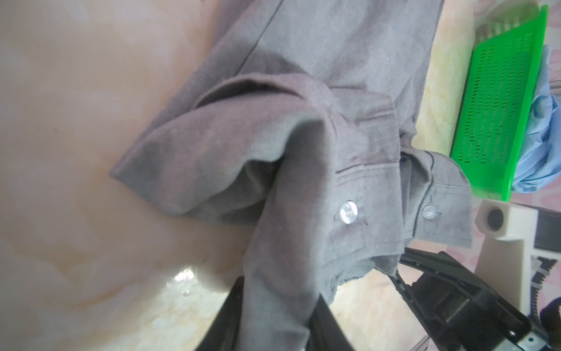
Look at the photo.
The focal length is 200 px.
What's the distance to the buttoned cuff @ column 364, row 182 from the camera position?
The buttoned cuff @ column 364, row 182 sits about 11.6 cm away.

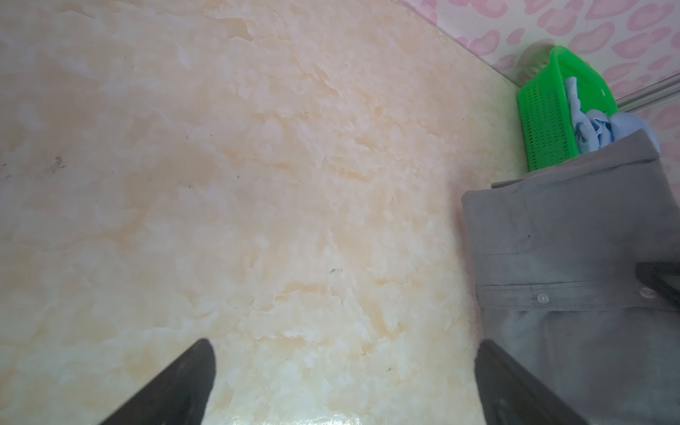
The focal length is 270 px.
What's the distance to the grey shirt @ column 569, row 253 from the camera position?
The grey shirt @ column 569, row 253 sits about 30.8 cm away.

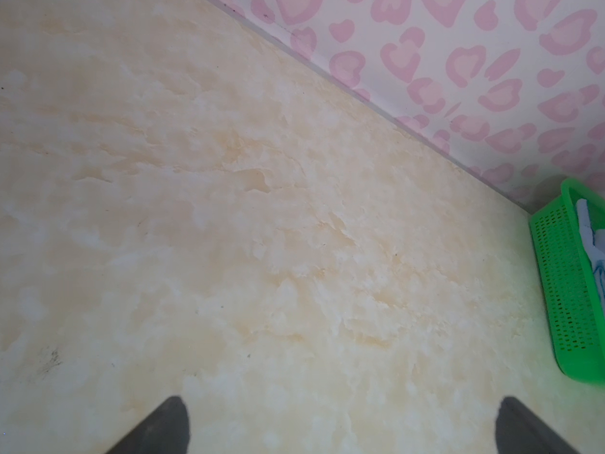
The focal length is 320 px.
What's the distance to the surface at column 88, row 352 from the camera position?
The surface at column 88, row 352 sits about 26.2 cm away.

